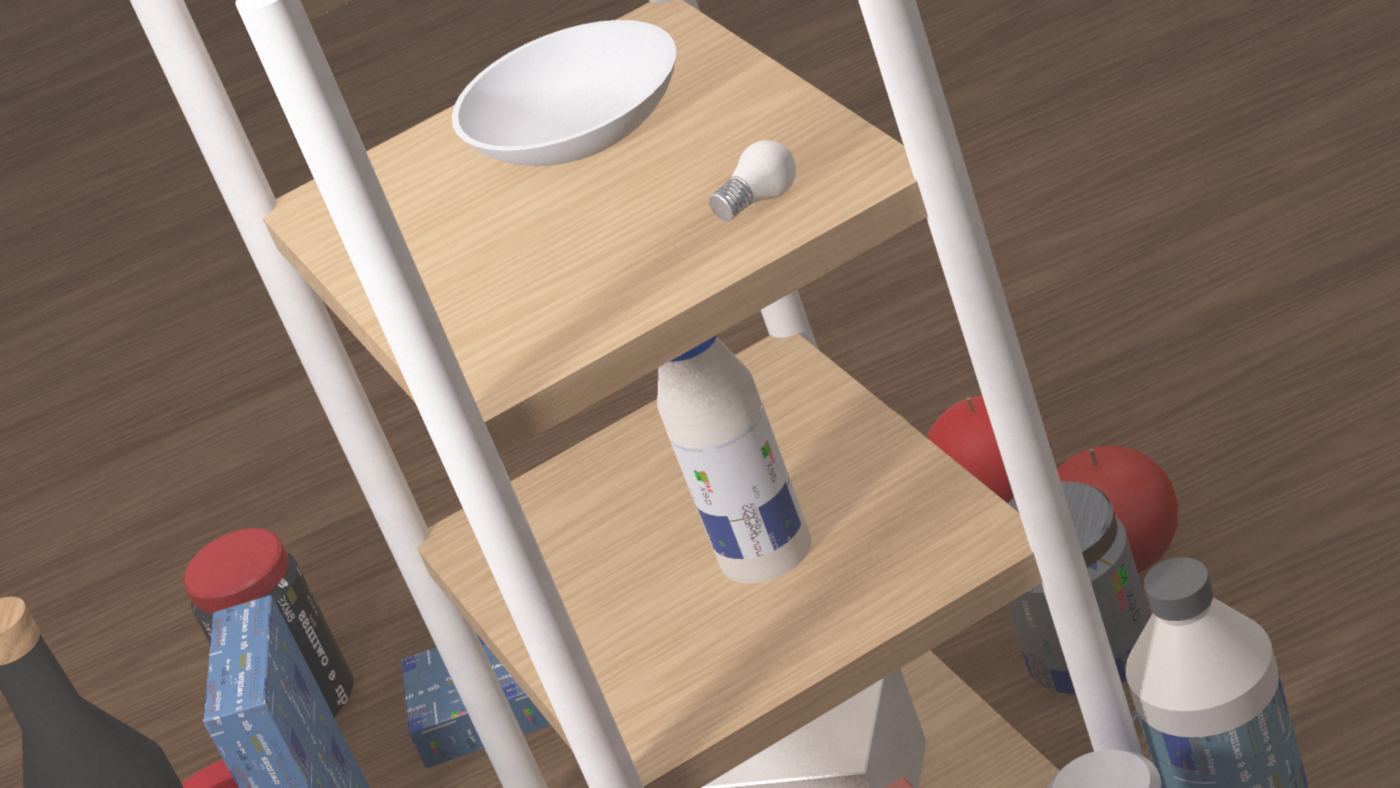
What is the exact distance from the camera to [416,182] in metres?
1.33

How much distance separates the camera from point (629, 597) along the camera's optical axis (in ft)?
4.49

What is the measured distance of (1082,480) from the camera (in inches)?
62.44

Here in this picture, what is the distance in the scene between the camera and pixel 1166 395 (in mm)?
1740

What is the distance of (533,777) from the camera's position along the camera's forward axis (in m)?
1.55

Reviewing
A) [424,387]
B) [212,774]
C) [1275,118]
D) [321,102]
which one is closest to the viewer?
[321,102]

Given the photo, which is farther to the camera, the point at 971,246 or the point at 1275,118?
the point at 1275,118

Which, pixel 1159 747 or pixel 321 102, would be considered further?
pixel 1159 747

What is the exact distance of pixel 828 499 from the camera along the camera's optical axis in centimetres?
138.2

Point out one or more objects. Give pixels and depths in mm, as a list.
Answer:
- bowl (567, 93): 1339 mm
- bulb (755, 179): 1199 mm

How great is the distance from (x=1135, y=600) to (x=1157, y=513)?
0.230 ft

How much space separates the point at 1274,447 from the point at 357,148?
2.522 feet

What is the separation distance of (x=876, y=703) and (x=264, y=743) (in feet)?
1.03

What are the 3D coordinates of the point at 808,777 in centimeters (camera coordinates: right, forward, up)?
(5.4, 142.6, -19.0)

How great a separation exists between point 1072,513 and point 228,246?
955mm

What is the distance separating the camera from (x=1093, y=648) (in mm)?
1328

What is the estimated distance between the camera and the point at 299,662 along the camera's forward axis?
1.55 meters

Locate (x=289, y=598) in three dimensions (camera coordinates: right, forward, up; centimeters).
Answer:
(-24.0, 168.6, -11.9)
